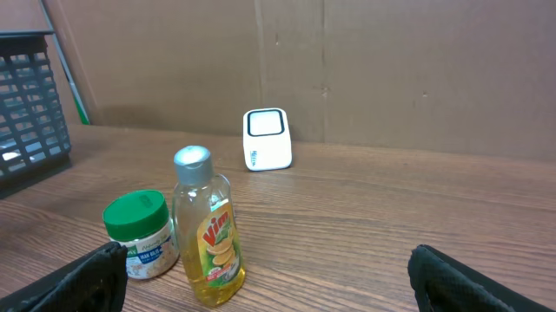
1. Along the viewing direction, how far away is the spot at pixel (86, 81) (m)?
0.907 meters.
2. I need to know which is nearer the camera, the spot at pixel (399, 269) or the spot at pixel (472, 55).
The spot at pixel (399, 269).
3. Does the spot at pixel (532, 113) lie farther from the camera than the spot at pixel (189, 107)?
No.
